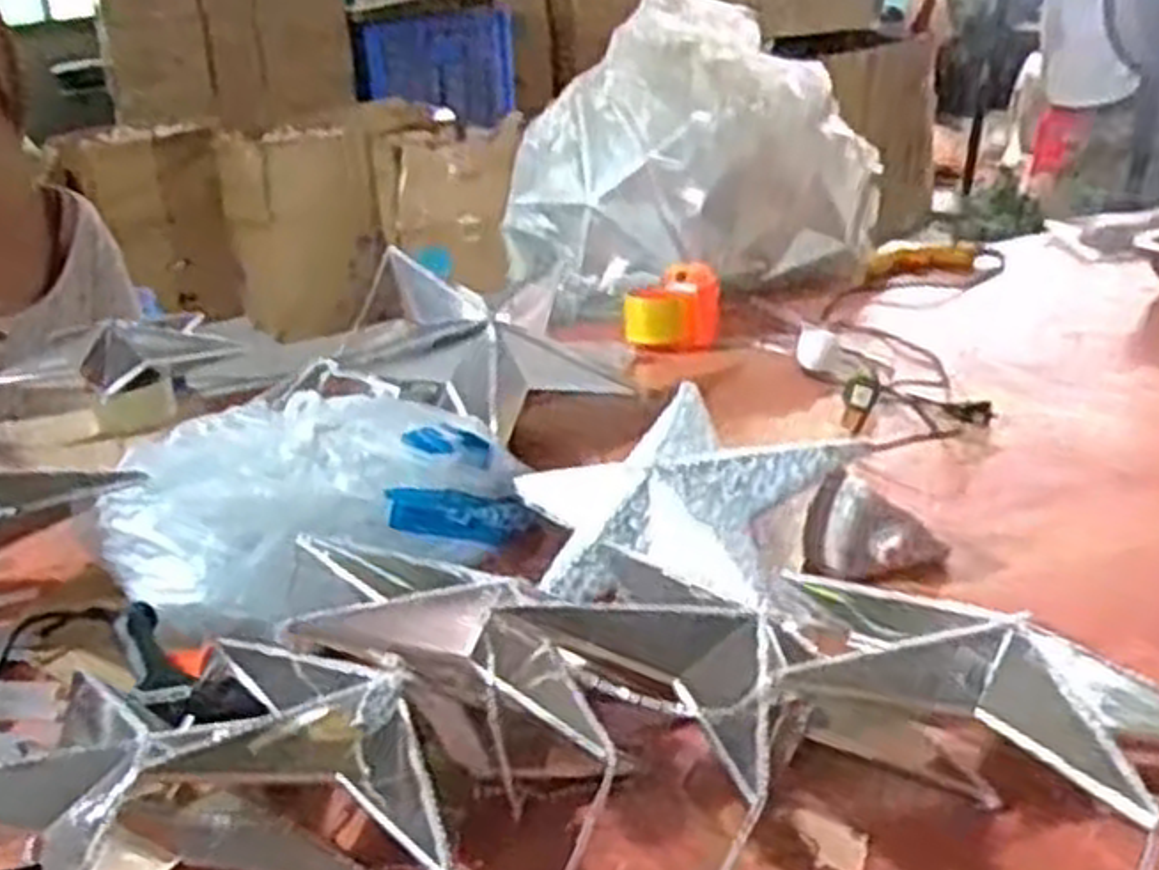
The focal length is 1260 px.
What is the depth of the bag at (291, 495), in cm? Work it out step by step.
Endpoints: (109, 574), (490, 434)
Physical size ~ 31.2 cm
Apparent size = sqrt((490 - 109)**2 + (574 - 434)**2) = 406 px
Distance = focal length * physical size / apparent size = 1260 * 31.2 / 406 = 96.8 cm
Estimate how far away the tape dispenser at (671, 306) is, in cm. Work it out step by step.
Endpoints: (622, 310), (721, 309)
Physical size ~ 11.0 cm
Apparent size = sqrt((721 - 622)**2 + (310 - 309)**2) = 99 px
Distance = focal length * physical size / apparent size = 1260 * 11.0 / 99 = 140.0 cm
